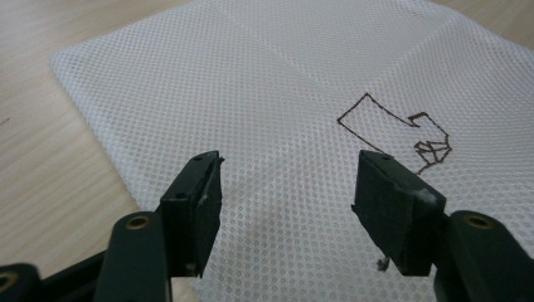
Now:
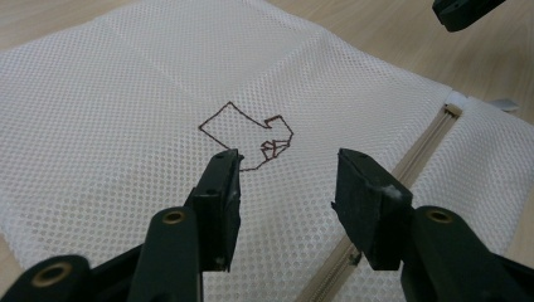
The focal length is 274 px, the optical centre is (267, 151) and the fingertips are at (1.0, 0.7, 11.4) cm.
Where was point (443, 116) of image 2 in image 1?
out of view
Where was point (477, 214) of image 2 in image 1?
out of view
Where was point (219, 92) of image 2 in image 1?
[352, 82]
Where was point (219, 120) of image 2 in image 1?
[358, 113]
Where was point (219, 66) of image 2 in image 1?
[345, 52]
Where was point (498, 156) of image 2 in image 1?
out of view
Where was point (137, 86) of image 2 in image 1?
[258, 70]
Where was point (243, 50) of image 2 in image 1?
[368, 36]
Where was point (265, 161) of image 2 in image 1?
[427, 166]
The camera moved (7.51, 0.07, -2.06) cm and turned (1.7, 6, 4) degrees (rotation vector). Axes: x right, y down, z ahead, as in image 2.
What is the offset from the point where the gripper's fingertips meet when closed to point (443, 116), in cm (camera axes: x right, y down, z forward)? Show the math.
Same point in image 1: out of view, so can't triangulate
Depth ≈ 21.3 cm
Right of the camera ≈ 13.9 cm
Down from the camera ≈ -2.7 cm
From the fingertips = (right, down, depth) − fingertips = (13.9, -2.7, 21.3) − (1.0, 0.7, 11.4) = (12.9, -3.4, 9.9) cm
Between the fingers? no
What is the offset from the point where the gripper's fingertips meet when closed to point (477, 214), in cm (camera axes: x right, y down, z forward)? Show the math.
Same point in image 1: out of view, so can't triangulate
Depth ≈ 17.0 cm
Right of the camera ≈ 13.2 cm
Down from the camera ≈ 4.0 cm
From the fingertips = (right, down, depth) − fingertips = (13.2, 4.0, 17.0) − (1.0, 0.7, 11.4) = (12.2, 3.3, 5.6) cm
Between the fingers? no
